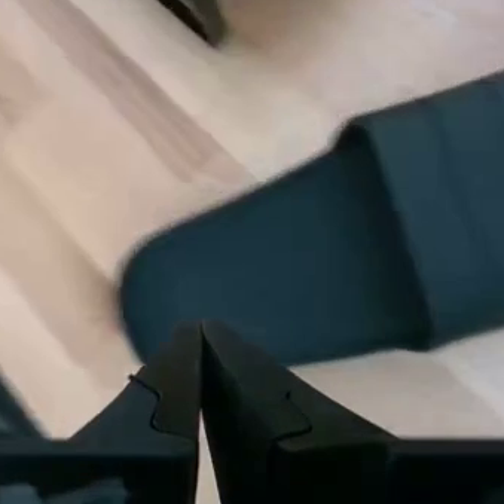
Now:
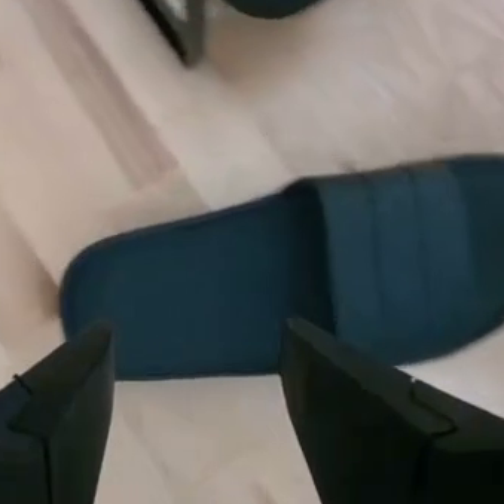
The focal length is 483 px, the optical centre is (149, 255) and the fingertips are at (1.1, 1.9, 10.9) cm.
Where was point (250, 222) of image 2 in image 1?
[306, 186]
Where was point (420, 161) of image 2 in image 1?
[501, 70]
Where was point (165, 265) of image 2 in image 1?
[221, 250]
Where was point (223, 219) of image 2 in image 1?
[275, 190]
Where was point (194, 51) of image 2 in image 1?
[213, 27]
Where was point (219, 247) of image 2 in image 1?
[276, 220]
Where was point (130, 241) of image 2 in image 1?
[180, 232]
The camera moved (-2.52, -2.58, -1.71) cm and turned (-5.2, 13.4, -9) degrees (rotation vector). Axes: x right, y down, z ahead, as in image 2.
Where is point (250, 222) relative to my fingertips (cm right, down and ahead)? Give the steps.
Match in image 1: (306, 186)
Lens distortion: small
Corrected for the turn = (306, 186) rotated by (5.2, -13.4, 9) degrees = (201, 161)
Parallax in y = 161 − 222 = -61 px
Pixels from centre = 161 − 255 = -94 px
Depth = (focal length × move down − pixels from centre × move ahead) / parallax = (483 × (-2.58) − (-94) × (-1.71)) / (-61) = (-1246.14 − 160.74) / (-61) = -1406.88 / (-61) = 23.1 cm
Right of the camera = (x − centre x) × depth / focal length = (250 − 149) × 23.1 / 483 = 4.8 cm
Down from the camera = (y − centre y) × depth / focal length = (222 − 255) × 23.1 / 483 = -1.6 cm
Offset = (right, down, depth) − fingertips = (4.8, -1.6, 23.1) − (1.1, 1.9, 10.9) = (3.7, -3.5, 12.2) cm
Between the fingers? no
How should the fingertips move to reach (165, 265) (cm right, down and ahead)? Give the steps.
Match in image 1: (221, 250)
Lens distortion: small
Corrected for the turn = (221, 250) rotated by (5.2, -13.4, 9) degrees = (111, 209)
Parallax in y = 209 − 265 = -56 px
Pixels from centre = 209 − 255 = -46 px
Depth = (focal length × move down − pixels from centre × move ahead) / parallax = (483 × (-2.58) − (-46) × (-1.71)) / (-56) = (-1246.14 − 78.66) / (-56) = -1324.8 / (-56) = 23.7 cm
Right of the camera = (x − centre x) × depth / focal length = (165 − 149) × 23.7 / 483 = 0.8 cm
Down from the camera = (y − centre y) × depth / focal length = (265 − 255) × 23.7 / 483 = 0.5 cm
Offset = (right, down, depth) − fingertips = (0.8, 0.5, 23.7) − (1.1, 1.9, 10.9) = (-0.3, -1.4, 12.8) cm
Between the fingers? no
